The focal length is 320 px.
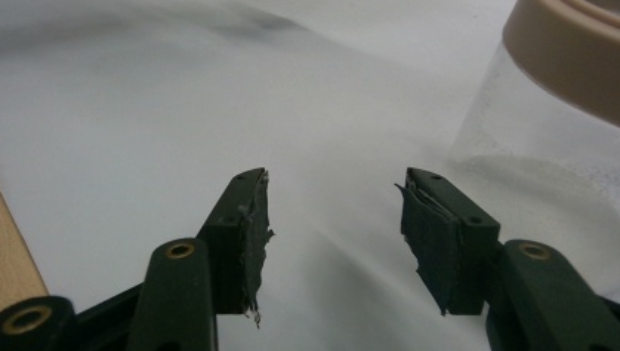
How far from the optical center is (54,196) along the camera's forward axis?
0.499ft

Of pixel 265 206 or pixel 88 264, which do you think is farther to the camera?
pixel 88 264

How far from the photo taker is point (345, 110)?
202mm

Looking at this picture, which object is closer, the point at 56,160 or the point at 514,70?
the point at 514,70

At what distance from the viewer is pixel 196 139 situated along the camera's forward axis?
0.592 ft

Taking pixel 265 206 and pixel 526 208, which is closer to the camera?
pixel 265 206

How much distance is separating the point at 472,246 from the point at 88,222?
0.504 ft

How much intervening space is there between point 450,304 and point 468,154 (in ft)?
0.406

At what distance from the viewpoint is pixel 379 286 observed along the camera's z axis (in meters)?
0.127

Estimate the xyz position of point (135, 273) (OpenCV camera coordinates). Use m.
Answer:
(-0.070, 0.039, 0.128)

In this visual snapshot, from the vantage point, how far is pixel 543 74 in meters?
0.082

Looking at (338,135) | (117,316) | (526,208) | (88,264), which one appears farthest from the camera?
(338,135)

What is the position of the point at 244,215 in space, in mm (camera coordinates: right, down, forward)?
(-15, 9, 76)

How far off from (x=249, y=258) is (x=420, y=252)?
0.045m

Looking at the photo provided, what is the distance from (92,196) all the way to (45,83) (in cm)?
11.9

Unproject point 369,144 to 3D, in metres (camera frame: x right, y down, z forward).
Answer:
(0.033, -0.018, 0.181)

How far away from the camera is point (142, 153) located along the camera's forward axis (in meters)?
0.172

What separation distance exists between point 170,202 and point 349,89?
13.4 cm

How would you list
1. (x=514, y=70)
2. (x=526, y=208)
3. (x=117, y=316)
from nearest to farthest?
(x=117, y=316)
(x=514, y=70)
(x=526, y=208)

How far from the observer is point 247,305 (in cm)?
7.6

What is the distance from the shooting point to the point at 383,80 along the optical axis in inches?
8.91

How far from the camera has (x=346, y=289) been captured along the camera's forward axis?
126 millimetres
